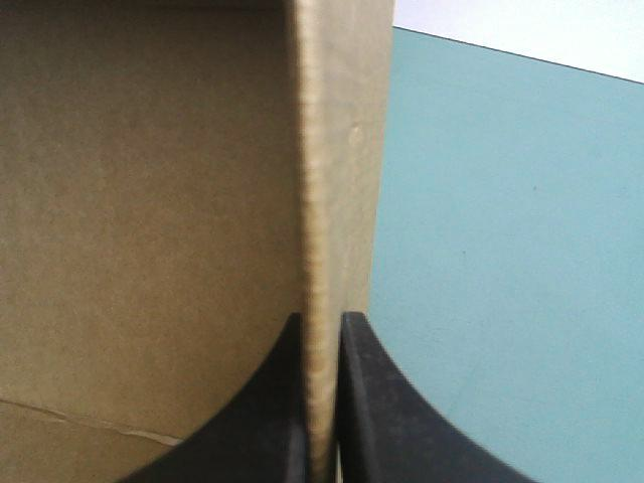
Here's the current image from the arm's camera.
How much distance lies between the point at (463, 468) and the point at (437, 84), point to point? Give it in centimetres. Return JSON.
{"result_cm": 45}
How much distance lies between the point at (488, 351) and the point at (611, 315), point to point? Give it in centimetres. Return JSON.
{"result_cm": 10}
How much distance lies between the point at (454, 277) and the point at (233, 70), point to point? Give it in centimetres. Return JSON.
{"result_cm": 30}
